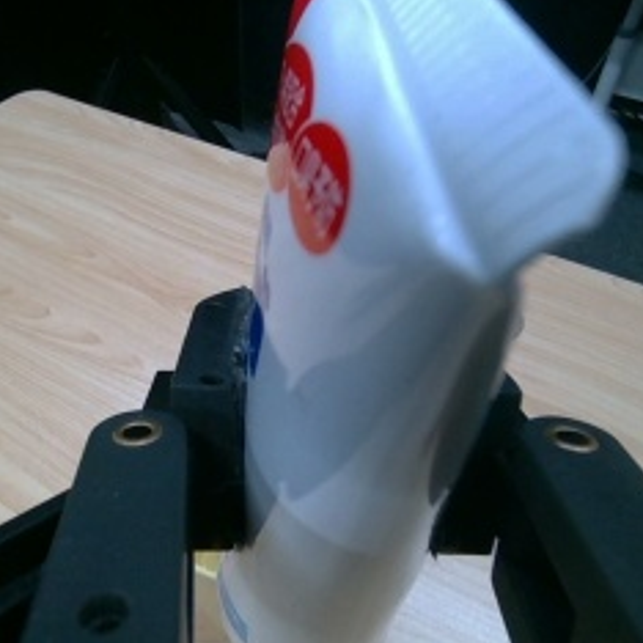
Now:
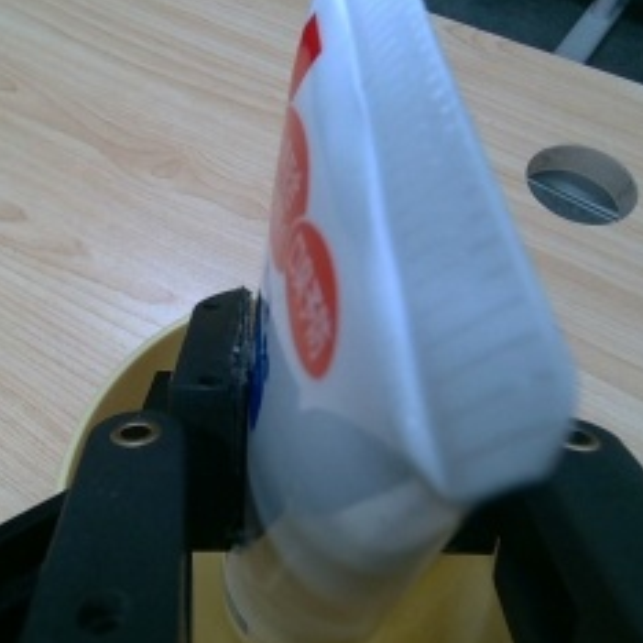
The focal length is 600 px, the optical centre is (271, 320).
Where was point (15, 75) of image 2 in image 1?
[94, 245]
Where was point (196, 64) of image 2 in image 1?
[219, 237]
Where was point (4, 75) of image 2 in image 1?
[86, 245]
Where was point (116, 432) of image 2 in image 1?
on the gripper
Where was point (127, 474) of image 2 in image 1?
on the gripper
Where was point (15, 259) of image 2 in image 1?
[93, 368]
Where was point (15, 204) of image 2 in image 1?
[93, 332]
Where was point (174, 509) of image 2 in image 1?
on the gripper
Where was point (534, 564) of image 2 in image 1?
on the gripper
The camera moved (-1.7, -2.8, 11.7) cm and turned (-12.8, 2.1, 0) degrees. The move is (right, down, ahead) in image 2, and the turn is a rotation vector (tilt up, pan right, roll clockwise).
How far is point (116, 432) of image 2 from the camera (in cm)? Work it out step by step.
Match in image 1: it moves with the camera, so can't triangulate
Depth by eye ≈ 7.5 cm
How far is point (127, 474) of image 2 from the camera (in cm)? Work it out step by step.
Match in image 1: it moves with the camera, so can't triangulate
Depth by eye ≈ 6.6 cm
